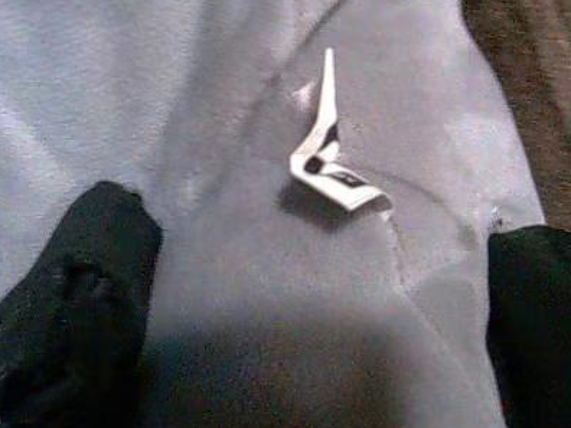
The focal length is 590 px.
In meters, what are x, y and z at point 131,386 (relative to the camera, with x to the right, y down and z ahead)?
(-0.020, 0.022, 0.077)

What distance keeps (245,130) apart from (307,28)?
2.0 cm

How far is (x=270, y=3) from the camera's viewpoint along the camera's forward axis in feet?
0.318

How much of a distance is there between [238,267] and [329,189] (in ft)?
0.056

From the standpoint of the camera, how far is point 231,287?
3.24 inches

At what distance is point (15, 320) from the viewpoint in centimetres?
6.7

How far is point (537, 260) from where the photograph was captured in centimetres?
7.8

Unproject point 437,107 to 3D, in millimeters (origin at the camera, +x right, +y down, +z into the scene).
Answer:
(26, -18, 98)

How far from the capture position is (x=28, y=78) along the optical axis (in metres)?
0.100

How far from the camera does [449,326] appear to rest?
77mm

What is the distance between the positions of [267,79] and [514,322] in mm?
53

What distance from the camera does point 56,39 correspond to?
9.9 cm

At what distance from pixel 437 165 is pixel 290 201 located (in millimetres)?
25

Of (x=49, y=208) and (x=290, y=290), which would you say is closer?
(x=290, y=290)

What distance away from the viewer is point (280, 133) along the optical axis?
3.70 inches

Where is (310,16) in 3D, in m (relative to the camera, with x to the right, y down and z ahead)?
(0.004, -0.033, 0.097)

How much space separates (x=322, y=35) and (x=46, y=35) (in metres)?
0.047

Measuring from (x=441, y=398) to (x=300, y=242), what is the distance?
2.7cm

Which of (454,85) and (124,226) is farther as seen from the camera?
(454,85)

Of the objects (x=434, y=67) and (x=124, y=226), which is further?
(x=434, y=67)

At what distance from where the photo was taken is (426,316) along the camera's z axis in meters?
0.077
